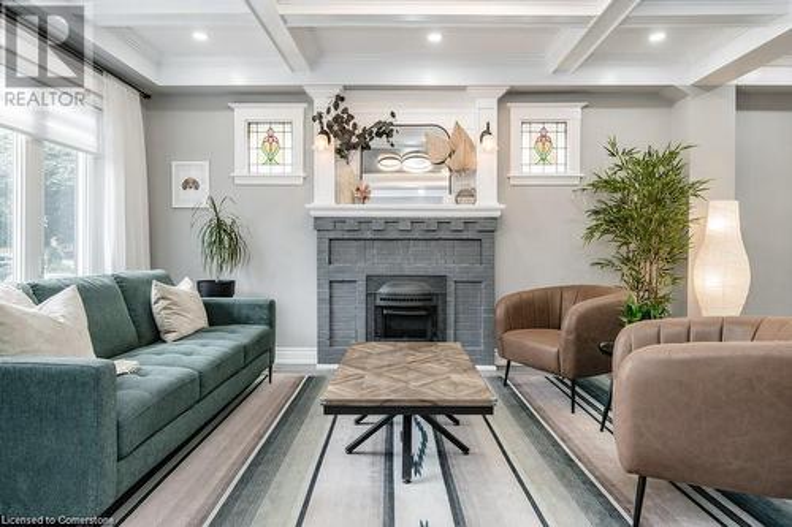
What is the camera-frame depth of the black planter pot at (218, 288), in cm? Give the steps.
Edge pixels: (196, 288), (235, 288)
Real size across the line of sight ≈ 34.2 cm
Apparent size = 235 - 196 = 39 px
Focal length ≈ 520 px
Depth = focal length * real size / apparent size = 520 * 34.2 / 39 = 456.0 cm
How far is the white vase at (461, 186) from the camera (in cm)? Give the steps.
Edge pixels: (463, 172), (463, 204)
Real size across the line of sight ≈ 31.2 cm
Apparent size = 204 - 172 = 32 px
Depth = focal length * real size / apparent size = 520 * 31.2 / 32 = 507.0 cm
